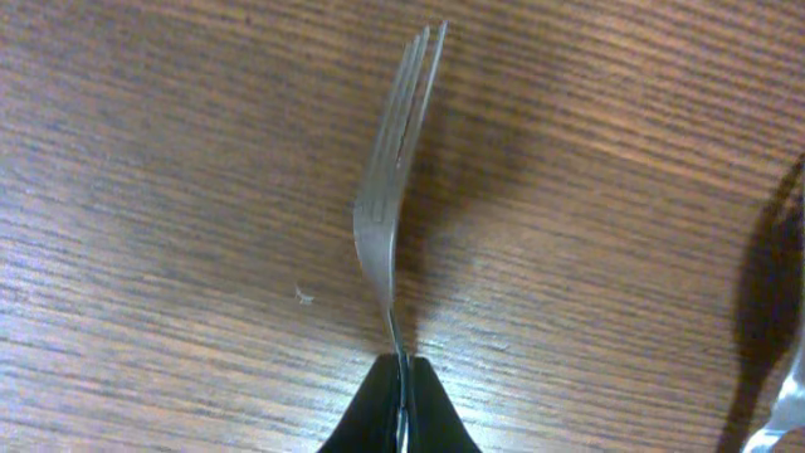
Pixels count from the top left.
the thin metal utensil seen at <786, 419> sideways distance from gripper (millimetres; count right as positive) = +111
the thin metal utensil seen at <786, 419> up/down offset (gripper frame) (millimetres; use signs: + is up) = -28
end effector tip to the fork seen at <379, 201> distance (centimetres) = 4.1
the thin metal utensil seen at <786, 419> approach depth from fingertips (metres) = 0.012
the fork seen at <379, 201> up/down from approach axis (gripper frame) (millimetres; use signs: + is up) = +36
